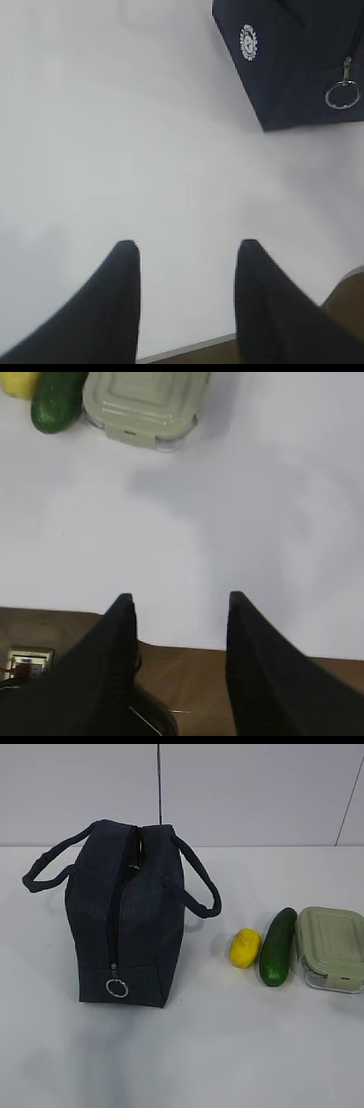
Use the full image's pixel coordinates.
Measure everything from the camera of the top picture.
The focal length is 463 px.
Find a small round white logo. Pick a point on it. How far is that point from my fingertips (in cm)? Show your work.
Where the fingertips would meet: pixel (190, 288), depth ≈ 12.0 cm
Small round white logo: pixel (250, 43), depth ≈ 40.7 cm
Ahead = object depth - fingertip depth = 40.7 - 12.0 = 28.7 cm
Right of the fingertips ≈ 5.9 cm
Down from the fingertips ≈ -13.0 cm
Straight-line distance = sqrt(ahead^2 + right^2 + down^2) = sqrt(28.7^2 + 5.9^2 + (-13.0)^2) = 32.1 cm
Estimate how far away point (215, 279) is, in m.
0.339
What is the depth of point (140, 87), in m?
0.450
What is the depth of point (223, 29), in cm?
47.0
